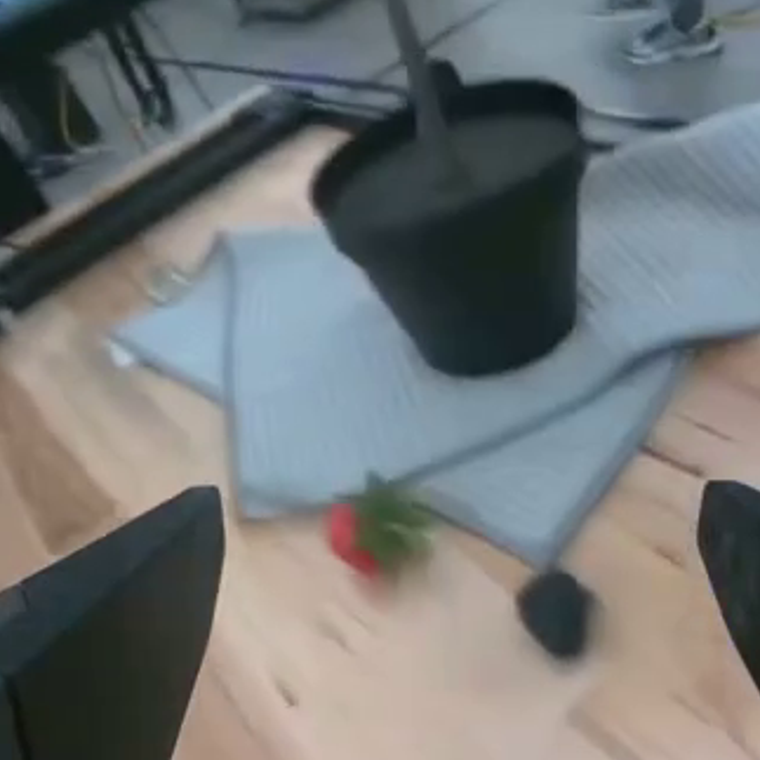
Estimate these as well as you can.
If a tool sweeps the berry leftward in the camera image, does the berry get closer to the strawberry at pixel column 368, row 530?
1. yes 2. no
1
If the image is turned a quarter turn clockwise, does the strawberry at pixel column 368, row 530 end up higher or lower than the berry?
1. lower 2. higher
2
